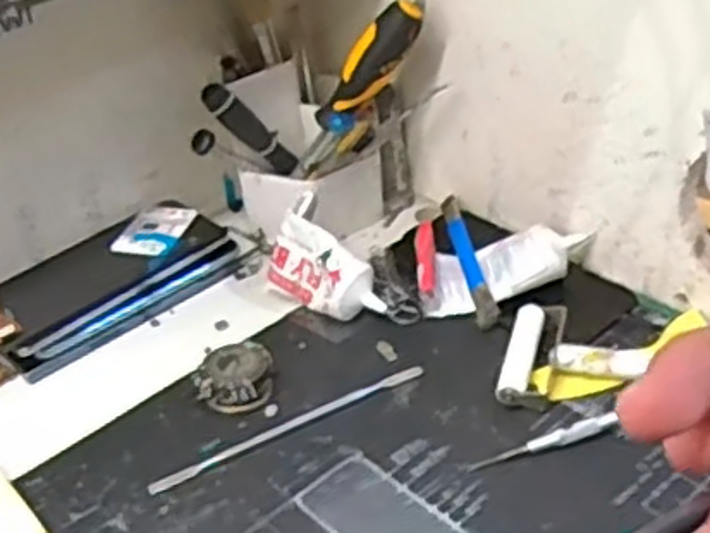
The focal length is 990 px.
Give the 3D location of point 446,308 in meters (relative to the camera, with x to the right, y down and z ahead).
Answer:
(0.057, 0.026, 0.621)

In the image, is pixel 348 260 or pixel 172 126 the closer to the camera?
pixel 348 260

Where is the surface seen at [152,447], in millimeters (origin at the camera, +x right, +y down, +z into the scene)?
(-113, 101, 548)

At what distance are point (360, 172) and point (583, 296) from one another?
0.18m

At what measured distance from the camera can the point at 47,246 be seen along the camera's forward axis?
650 millimetres

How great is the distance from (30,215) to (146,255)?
0.08 meters

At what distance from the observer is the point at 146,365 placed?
0.60m

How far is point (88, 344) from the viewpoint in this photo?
0.62 meters

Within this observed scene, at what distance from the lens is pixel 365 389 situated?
57.3 centimetres

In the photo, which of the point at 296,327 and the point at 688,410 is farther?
the point at 296,327

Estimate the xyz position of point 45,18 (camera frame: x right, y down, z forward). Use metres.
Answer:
(-0.191, -0.154, 0.606)

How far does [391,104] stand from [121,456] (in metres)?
0.31

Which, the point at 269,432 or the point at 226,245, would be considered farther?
the point at 226,245

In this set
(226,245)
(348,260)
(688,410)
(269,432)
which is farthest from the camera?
(226,245)

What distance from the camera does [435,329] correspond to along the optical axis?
1.991 ft

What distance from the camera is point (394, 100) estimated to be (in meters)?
0.70

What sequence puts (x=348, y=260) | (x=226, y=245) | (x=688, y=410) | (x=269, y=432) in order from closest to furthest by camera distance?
1. (x=688, y=410)
2. (x=269, y=432)
3. (x=348, y=260)
4. (x=226, y=245)

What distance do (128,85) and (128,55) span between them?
0.066 ft

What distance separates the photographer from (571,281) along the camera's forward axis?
0.64 meters

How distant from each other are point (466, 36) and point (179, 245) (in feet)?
0.75

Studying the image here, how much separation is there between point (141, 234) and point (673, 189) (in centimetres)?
34.1

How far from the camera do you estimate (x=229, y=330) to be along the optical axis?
628 millimetres

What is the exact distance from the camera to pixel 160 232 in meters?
0.67
